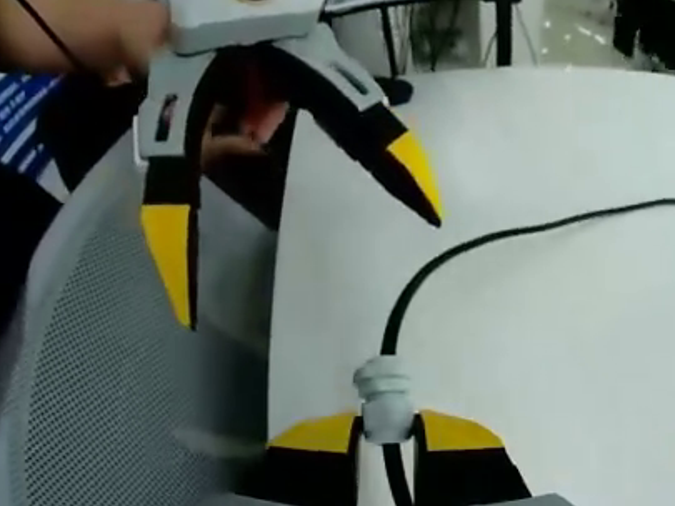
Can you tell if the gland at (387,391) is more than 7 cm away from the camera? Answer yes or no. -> yes
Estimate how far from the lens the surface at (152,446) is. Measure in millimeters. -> 205 mm
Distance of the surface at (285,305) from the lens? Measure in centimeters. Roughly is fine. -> 30 cm
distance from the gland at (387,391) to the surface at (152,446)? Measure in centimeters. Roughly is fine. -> 20 cm
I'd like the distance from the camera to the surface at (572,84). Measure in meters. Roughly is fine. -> 0.43 m
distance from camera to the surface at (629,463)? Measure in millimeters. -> 146 mm
